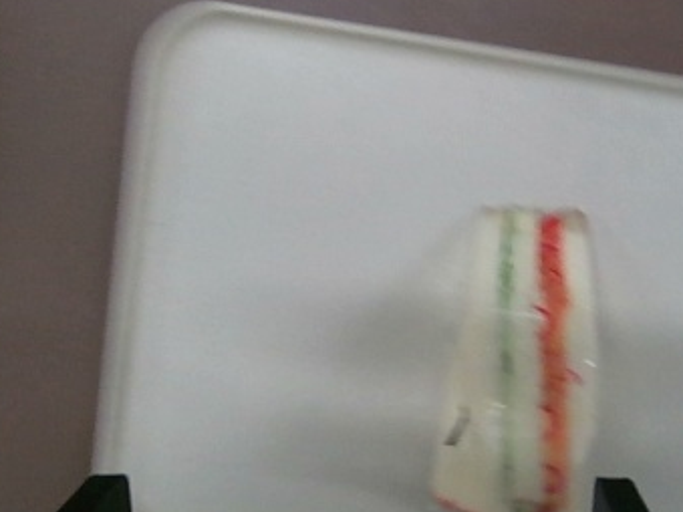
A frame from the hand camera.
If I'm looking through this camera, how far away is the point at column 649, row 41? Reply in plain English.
About 13.3in.
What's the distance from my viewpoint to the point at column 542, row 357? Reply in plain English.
Its depth is about 13.8in.
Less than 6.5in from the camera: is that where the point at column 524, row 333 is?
nope
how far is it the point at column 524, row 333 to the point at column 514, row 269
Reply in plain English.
About 1.2in apart.
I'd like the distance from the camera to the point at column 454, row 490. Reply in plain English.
The depth is 14.4in.
